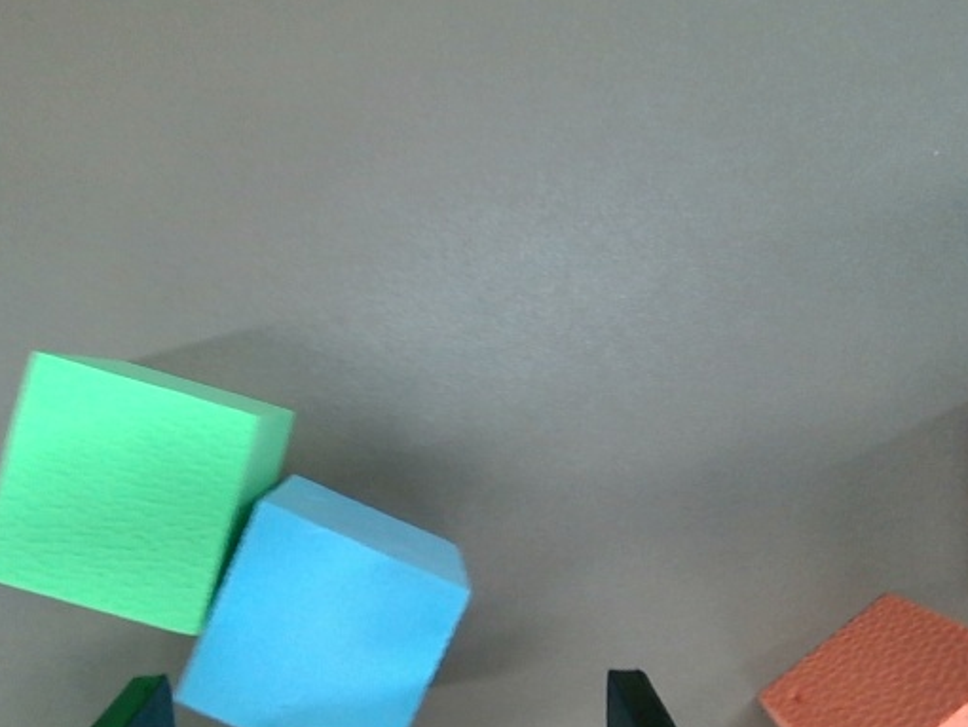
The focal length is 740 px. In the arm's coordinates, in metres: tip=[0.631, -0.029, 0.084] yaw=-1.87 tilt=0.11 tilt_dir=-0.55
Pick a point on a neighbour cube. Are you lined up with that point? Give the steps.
Neighbour cube: at (913, 708)
Going straight down, the gripper lands at: (394, 642)
Gap right in the image ≈ 0.147 m
Gap up in the image ≈ -0.026 m
Image right, in the arm's axes = (cos(yaw), sin(yaw)) = (cos(-1.87), sin(-1.87)) = (-0.295, -0.956)
Image up, in the arm's axes = (-sin(yaw), cos(yaw)) = (0.956, -0.295)
Move = gap right × image right + gap up × image up = 0.147 × (-0.295, -0.956) + (-0.026) × (0.956, -0.295) = (-0.068, -0.133) m
New position = tip + move = (0.631, -0.029) + (-0.068, -0.133) = (0.563, -0.162) m
Distance to move = √((-0.068)² + (-0.133)²) = 0.149 m
Lined up (within 0.02 m)? 0.149 ≥ 0.02, so no
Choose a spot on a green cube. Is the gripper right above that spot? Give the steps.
Green cube: at (137, 467)
Going straight down, the gripper lands at: (394, 642)
Gap right in the image ≈ -0.065 m
Gap up in the image ≈ 0.048 m
Image right, in the arm's axes = (cos(yaw), sin(yaw)) = (cos(-1.87), sin(-1.87)) = (-0.295, -0.956)
Image up, in the arm's axes = (-sin(yaw), cos(yaw)) = (0.956, -0.295)
Move = gap right × image right + gap up × image up = -0.065 × (-0.295, -0.956) + 0.048 × (0.956, -0.295) = (0.065, 0.048) m
New position = tip + move = (0.631, -0.029) + (0.065, 0.048) = (0.696, 0.019) m
Distance to move = √(0.065² + 0.048²) = 0.081 m
Lined up (within 0.02 m)? 0.081 ≥ 0.02, so no
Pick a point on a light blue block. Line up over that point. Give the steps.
Light blue block: at (340, 604)
Going straight down, the gripper lands at: (394, 642)
Gap right in the image ≈ -0.015 m
Gap up in the image ≈ 0.010 m
Image right, in the arm's axes = (cos(yaw), sin(yaw)) = (cos(-1.87), sin(-1.87)) = (-0.295, -0.956)
Image up, in the arm's axes = (-sin(yaw), cos(yaw)) = (0.956, -0.295)
Move = gap right × image right + gap up × image up = -0.015 × (-0.295, -0.956) + 0.010 × (0.956, -0.295) = (0.014, 0.011) m
New position = tip + move = (0.631, -0.029) + (0.014, 0.011) = (0.645, -0.018) m
Distance to move = √(0.014² + 0.011²) = 0.018 m
Lined up before the move (within 0.02 m)? 0.018 < 0.02, so yes
